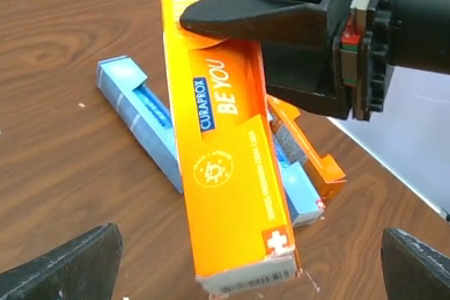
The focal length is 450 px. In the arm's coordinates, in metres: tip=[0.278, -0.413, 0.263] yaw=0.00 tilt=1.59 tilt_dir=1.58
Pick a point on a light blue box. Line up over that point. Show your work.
Light blue box: at (134, 111)
Going straight down, the gripper lands at: (234, 262)
Offset right in the picture: about -0.056 m
Offset up in the picture: about 0.266 m
Picture right, in the arm's axes = (cos(yaw), sin(yaw)) = (cos(0.00), sin(0.00)) = (1.000, 0.000)
Picture up, in the arm's axes = (-sin(yaw), cos(yaw)) = (0.000, 1.000)
Move = offset right * picture right + offset up * picture up = -0.056 * (1.000, 0.000) + 0.266 * (0.000, 1.000) = (-0.056, 0.266) m
Target = tip + move = (0.278, -0.413) + (-0.056, 0.266) = (0.222, -0.147) m
Distance to move = sqrt((-0.056)^2 + 0.266^2) = 0.272 m
Lined up already (within 0.02 m)? 0.272 >= 0.02, so no
